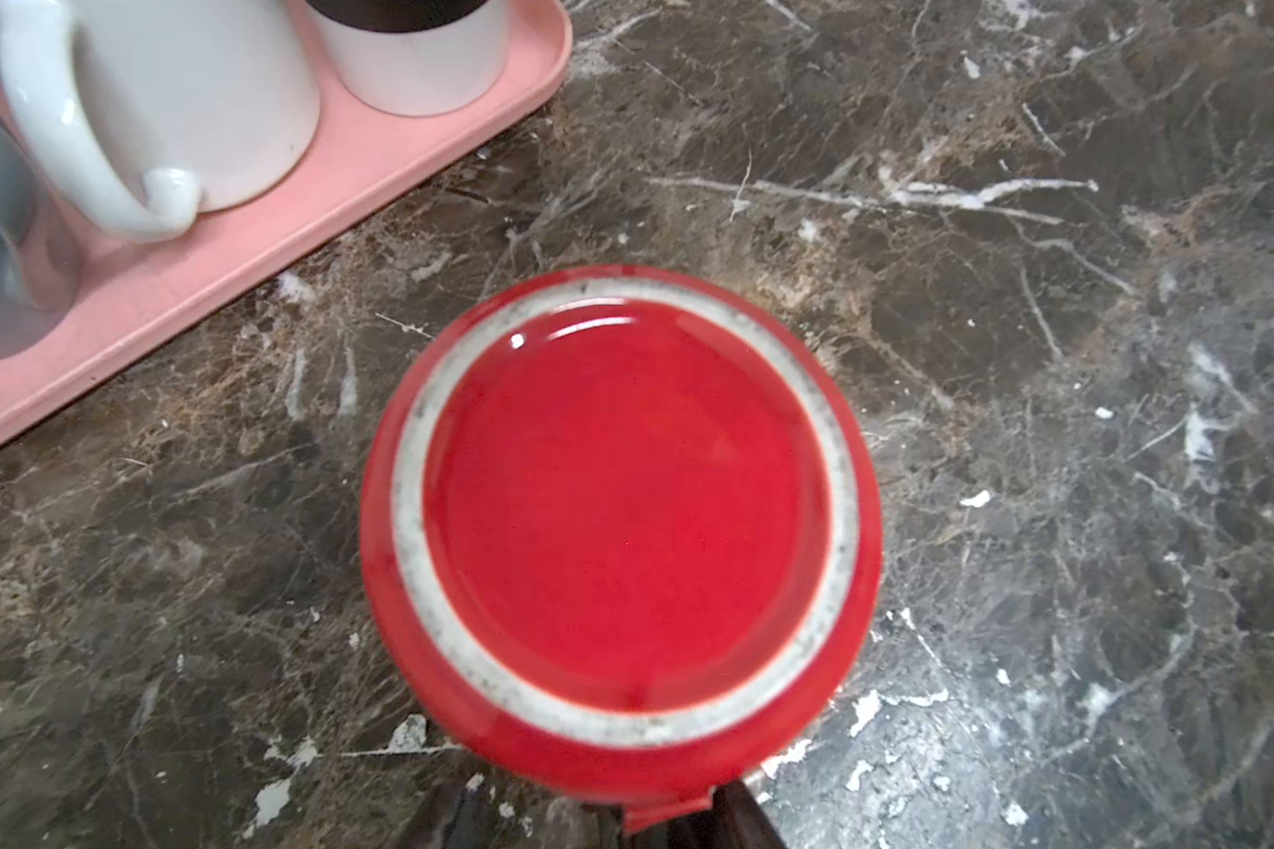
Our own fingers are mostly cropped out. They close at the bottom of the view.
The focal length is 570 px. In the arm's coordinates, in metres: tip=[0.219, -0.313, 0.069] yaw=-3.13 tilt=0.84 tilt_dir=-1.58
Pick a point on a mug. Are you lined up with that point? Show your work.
Mug: at (157, 77)
Spot straight below the gripper: (574, 786)
Error right in the picture ≈ -0.114 m
Error up in the picture ≈ 0.166 m
Picture right, in the arm's axes = (cos(yaw), sin(yaw)) = (cos(-3.13), sin(-3.13)) = (-1.000, -0.012)
Picture up, in the arm's axes = (-sin(yaw), cos(yaw)) = (0.012, -1.000)
Move = error right × picture right + error up × picture up = -0.114 × (-1.000, -0.012) + 0.166 × (0.012, -1.000) = (0.116, -0.165) m
Goal = tip + move = (0.219, -0.313) + (0.116, -0.165) = (0.335, -0.478) m
Distance to move = √(0.116² + (-0.165)²) = 0.202 m
Lined up (within 0.02 m)? 0.202 ≥ 0.02, so no
